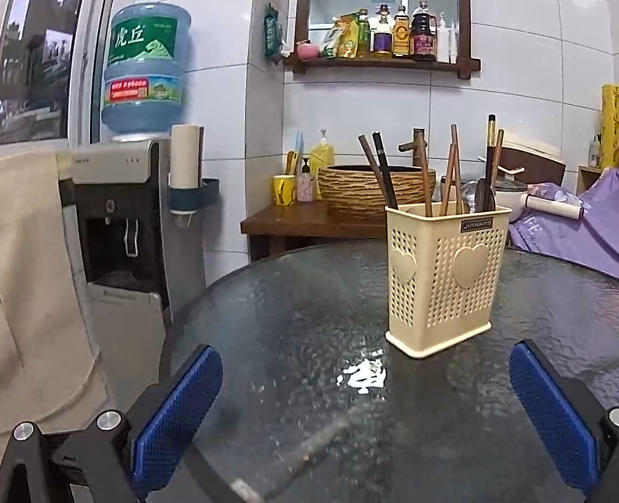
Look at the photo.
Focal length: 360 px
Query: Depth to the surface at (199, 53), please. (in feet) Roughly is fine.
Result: 3 feet
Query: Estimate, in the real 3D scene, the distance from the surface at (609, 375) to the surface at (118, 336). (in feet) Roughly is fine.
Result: 4 feet
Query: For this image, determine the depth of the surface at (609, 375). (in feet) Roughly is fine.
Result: 1 foot
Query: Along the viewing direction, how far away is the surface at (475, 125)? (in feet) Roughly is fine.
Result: 4 feet
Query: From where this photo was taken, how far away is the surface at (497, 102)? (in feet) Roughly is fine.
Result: 4 feet
